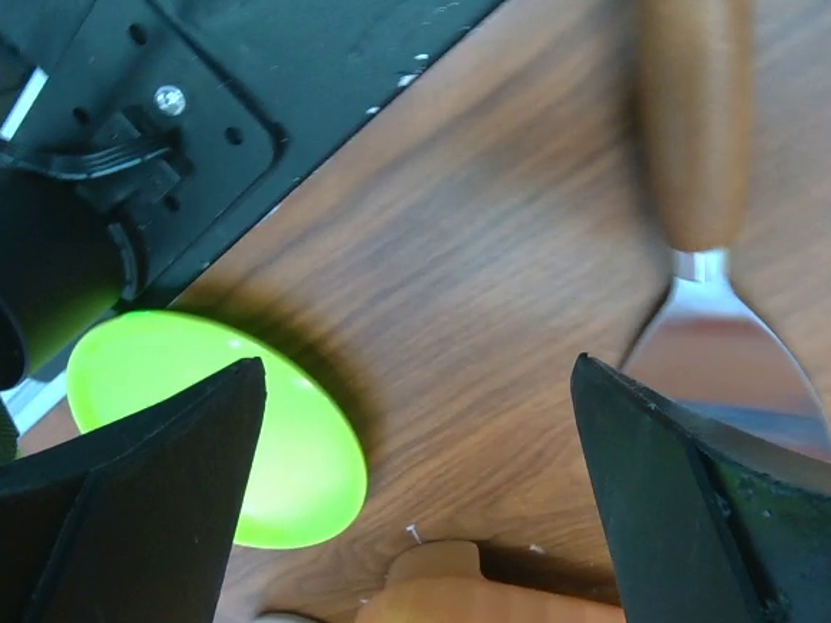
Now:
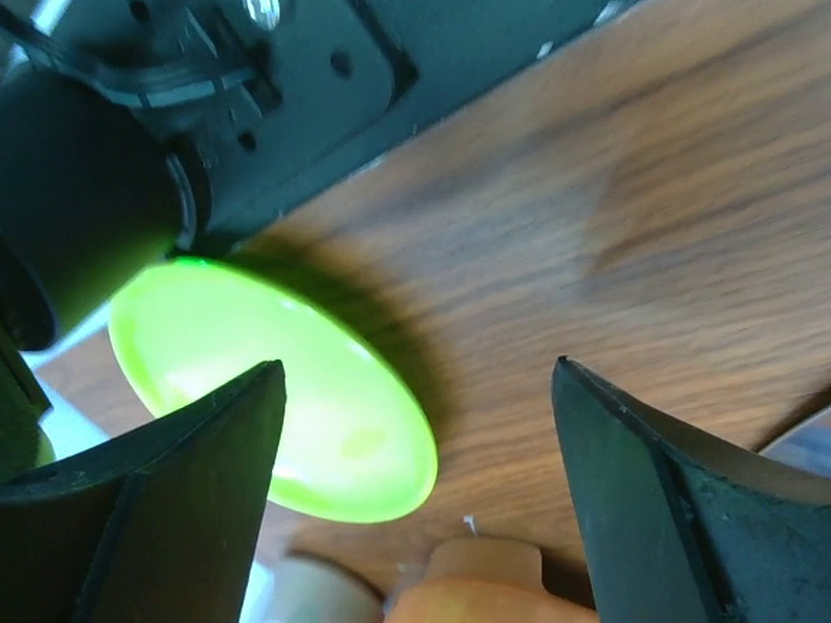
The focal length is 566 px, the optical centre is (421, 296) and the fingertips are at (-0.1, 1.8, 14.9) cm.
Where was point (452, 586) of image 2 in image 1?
[398, 591]
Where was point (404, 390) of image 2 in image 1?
[330, 404]
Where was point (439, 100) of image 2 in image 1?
[309, 155]
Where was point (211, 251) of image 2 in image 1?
[153, 302]
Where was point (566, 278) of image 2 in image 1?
[432, 277]
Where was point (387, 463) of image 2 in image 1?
[326, 481]
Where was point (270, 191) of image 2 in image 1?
[195, 242]
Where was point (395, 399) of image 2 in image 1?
[323, 413]
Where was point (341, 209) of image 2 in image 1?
[254, 252]
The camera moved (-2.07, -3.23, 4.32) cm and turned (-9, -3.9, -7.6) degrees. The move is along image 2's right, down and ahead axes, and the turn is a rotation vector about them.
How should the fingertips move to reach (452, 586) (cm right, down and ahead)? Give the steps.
Same point in image 1: (398, 591)
Lens distortion: small
Without the rotation = (398, 591) rotated by (9, 3.9, 7.6) degrees = (406, 483)
Disparity in y = 483 - 586 = -103 px
Pixels from centre = 483 - 296 = 187 px
Depth = (focal length * move down - pixels from centre * move ahead) / disparity = (566 * (-3.23) - 187 * 4.32) / (-103) = (-1828.18 - 807.84) / (-103) = -2636.02 / (-103) = 25.6 cm
Right of the camera = (x - centre x) * depth / focal length = (452 - 421) * 25.6 / 566 = 1.4 cm
Down from the camera = (y - centre y) * depth / focal length = (586 - 296) * 25.6 / 566 = 13.1 cm
Offset = (right, down, depth) - fingertips = (1.4, 13.1, 25.6) - (-0.1, 1.8, 14.9) = (1.5, 11.3, 10.7) cm
Between the fingers? no
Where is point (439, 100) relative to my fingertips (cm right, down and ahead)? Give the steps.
Same point in image 1: (309, 155)
Lens distortion: small
Without the rotation = (309, 155) rotated by (9, 3.9, 7.6) degrees = (370, 46)
Disparity in x = 370 - 439 = -69 px
Pixels from centre = 370 - 421 = -51 px
Depth = (focal length * move right - pixels from centre * move ahead) / disparity = (566 * (-2.07) - (-51) * 4.32) / (-69) = (-1171.62 - (-220.32)) / (-69) = -951.3 / (-69) = 13.8 cm
Right of the camera = (x - centre x) * depth / focal length = (439 - 421) * 13.8 / 566 = 0.4 cm
Down from the camera = (y - centre y) * depth / focal length = (100 - 296) * 13.8 / 566 = -4.8 cm
Offset = (right, down, depth) - fingertips = (0.4, -4.8, 13.8) - (-0.1, 1.8, 14.9) = (0.5, -6.6, -1.1) cm
Between the fingers? no
